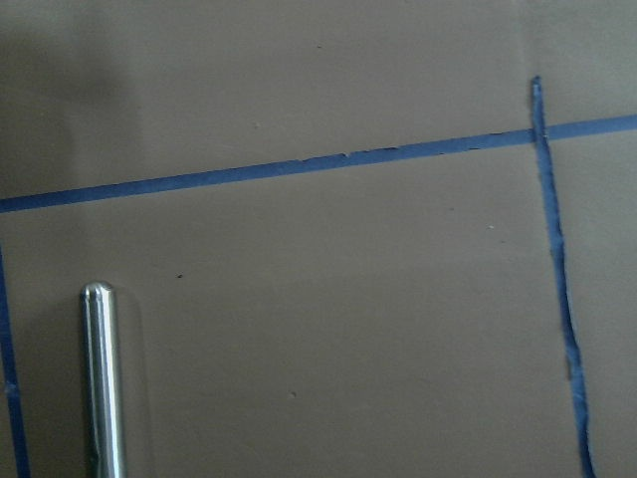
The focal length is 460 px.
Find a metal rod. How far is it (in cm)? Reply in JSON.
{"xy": [98, 294], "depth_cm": 31.6}
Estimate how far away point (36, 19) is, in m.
0.34
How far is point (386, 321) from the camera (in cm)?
32.2
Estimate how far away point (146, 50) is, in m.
0.33
